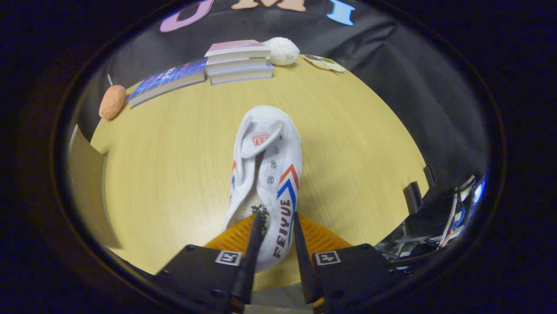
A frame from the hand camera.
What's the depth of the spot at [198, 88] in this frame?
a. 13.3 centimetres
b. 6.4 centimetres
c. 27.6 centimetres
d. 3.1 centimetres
c. 27.6 centimetres
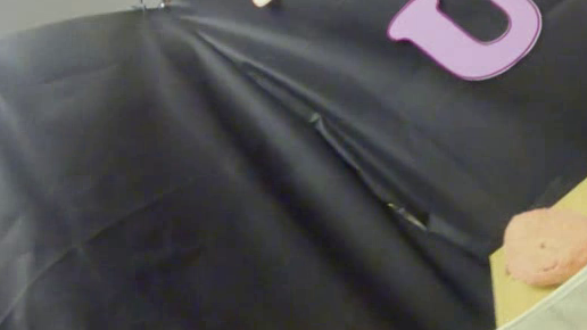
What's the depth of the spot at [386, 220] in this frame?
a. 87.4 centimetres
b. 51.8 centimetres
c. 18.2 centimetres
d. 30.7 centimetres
a. 87.4 centimetres
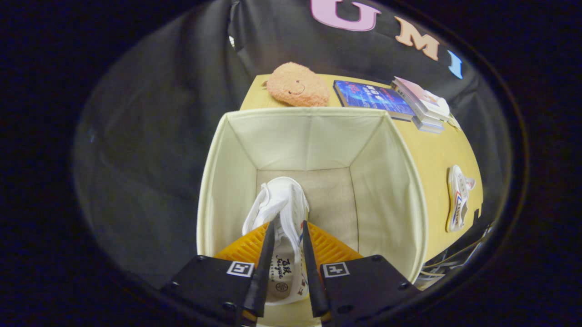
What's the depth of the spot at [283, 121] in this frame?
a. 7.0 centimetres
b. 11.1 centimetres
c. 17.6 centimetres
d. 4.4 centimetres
c. 17.6 centimetres
